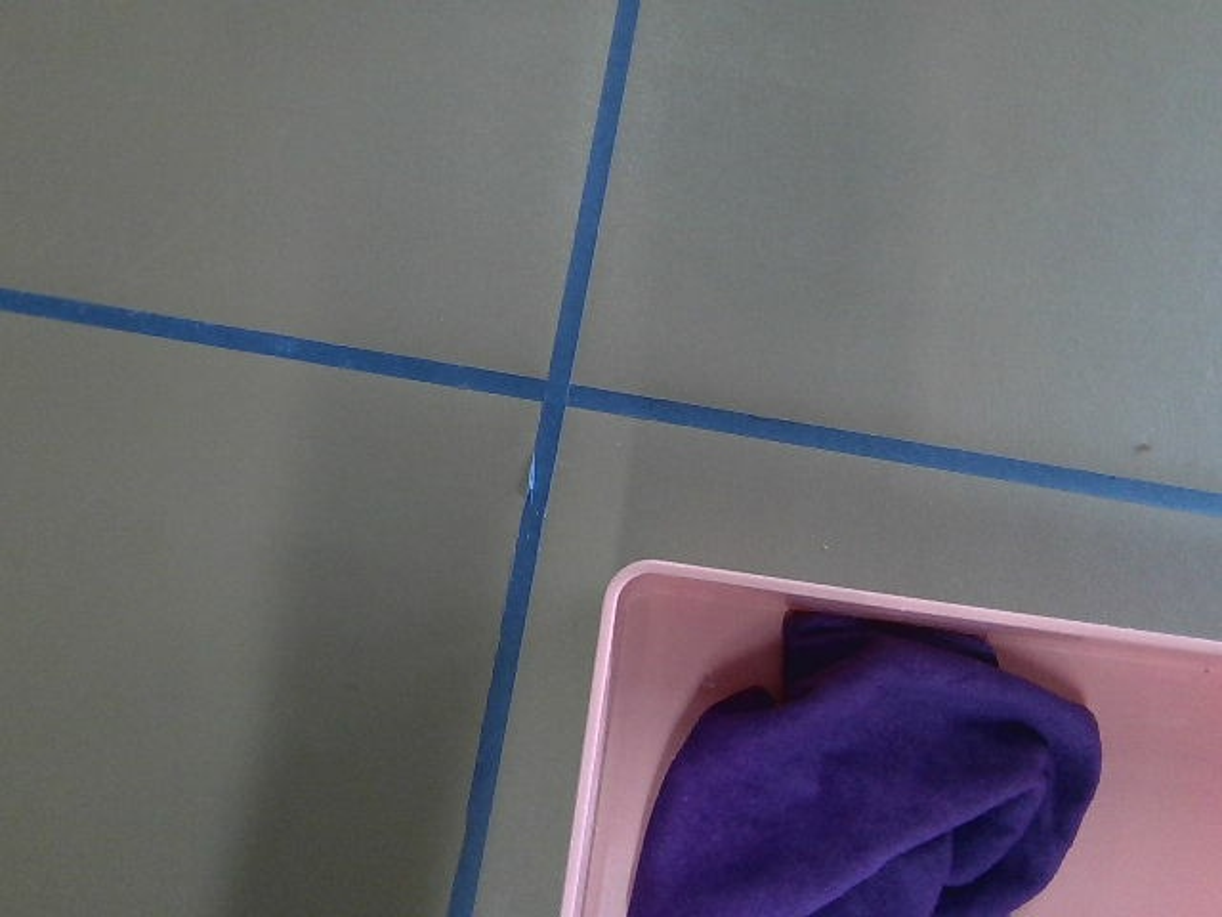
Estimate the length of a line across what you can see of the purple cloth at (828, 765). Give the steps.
Real span ≈ 17.6 cm
Opposite edges: (673, 765), (1098, 765)
Apparent span = 1098 − 673 = 425 px
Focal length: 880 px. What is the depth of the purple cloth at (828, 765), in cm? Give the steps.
Distance = focal length × real span ÷ apparent span = 880 × 17.6 ÷ 425 = 36.4 cm
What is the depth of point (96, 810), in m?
0.373
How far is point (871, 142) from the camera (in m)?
0.414
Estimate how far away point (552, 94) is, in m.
0.413
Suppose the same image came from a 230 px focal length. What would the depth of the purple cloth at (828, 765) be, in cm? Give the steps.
Distance = focal length × real span ÷ apparent span = 230 × 17.6 ÷ 425 = 9.5 cm
